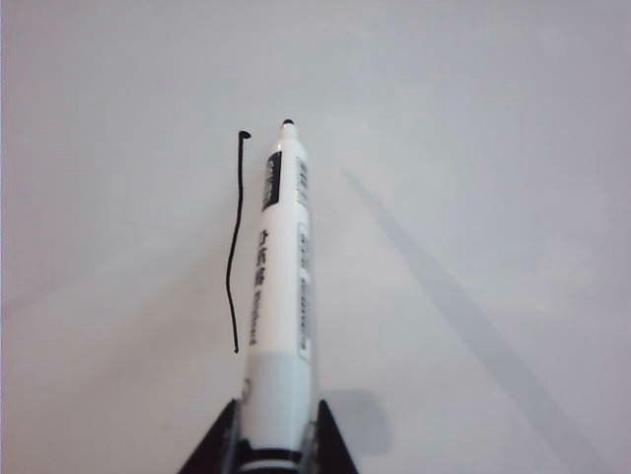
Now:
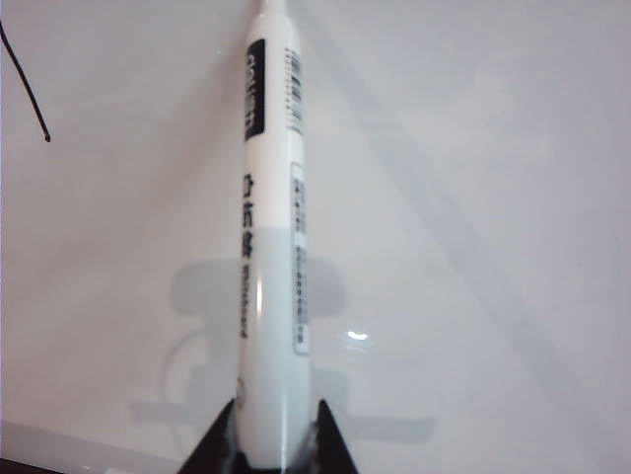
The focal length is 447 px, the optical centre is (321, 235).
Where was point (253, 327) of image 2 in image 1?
moved
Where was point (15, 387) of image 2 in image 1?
out of view
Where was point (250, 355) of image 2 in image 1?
moved
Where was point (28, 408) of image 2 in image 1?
out of view
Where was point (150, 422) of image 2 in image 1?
out of view
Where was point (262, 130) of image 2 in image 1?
moved
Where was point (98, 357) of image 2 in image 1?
out of view
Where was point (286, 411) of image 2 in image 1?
moved
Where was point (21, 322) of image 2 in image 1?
out of view
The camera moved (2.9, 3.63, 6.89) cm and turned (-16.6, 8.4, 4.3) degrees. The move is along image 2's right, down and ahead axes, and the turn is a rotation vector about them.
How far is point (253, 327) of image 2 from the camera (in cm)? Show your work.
In image 1: it moved, so can't triangulate
Depth ≈ 9.3 cm
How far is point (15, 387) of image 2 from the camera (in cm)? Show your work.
In image 1: out of view, so can't triangulate
Depth ≈ 34.6 cm
